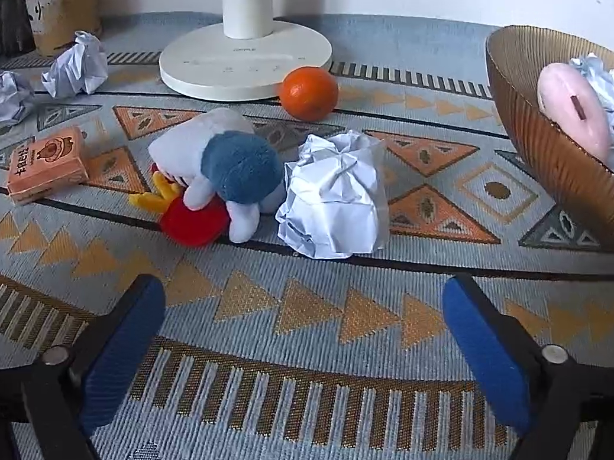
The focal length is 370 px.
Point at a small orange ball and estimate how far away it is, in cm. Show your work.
Pixel: (308, 93)
Edges: (288, 113), (329, 73)
Size in pixels = sqrt((329 - 288)**2 + (113 - 73)**2) = 57 px
True size ~ 3.8 cm
Depth = focal length * true size / size in pixels = 370 * 3.8 / 57 = 24.7 cm
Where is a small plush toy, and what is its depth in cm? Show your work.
Pixel: (213, 154)
Edges: (184, 204), (262, 137)
Size in pixels = sqrt((262 - 184)**2 + (204 - 137)**2) = 103 px
True size ~ 5.0 cm
Depth = focal length * true size / size in pixels = 370 * 5.0 / 103 = 18.0 cm
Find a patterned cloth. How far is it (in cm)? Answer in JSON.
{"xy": [298, 388], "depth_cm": 12.5}
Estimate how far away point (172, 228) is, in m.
0.170
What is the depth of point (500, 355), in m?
0.068
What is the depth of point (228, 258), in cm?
17.2
